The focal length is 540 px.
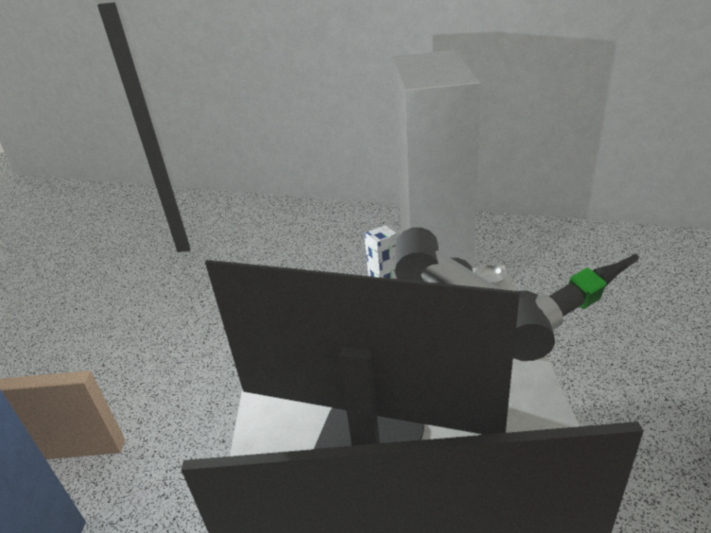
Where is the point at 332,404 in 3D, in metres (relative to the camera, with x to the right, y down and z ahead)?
(-0.048, 0.286, 1.129)

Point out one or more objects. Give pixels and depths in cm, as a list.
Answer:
- bowl (491, 273): 163.8 cm
- monitor (371, 349): 100.5 cm

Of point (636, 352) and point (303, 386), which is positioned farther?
point (636, 352)

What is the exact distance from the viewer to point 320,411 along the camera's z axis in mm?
1258

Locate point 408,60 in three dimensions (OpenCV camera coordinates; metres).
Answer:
(0.260, -1.007, 2.649)

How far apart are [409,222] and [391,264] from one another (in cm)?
113.1

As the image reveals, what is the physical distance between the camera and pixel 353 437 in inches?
44.38

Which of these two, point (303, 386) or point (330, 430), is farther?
point (330, 430)

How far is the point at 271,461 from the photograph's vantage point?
916mm

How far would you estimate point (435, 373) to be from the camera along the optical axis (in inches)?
39.06

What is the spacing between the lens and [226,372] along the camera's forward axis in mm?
2694

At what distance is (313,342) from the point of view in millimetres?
1041

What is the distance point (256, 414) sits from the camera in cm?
126.9

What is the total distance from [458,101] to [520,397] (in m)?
1.439

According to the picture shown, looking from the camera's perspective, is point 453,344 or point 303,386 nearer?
point 453,344

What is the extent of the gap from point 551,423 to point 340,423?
459 mm

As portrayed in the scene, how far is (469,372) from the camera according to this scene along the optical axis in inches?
38.03

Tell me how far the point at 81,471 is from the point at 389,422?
1712 millimetres
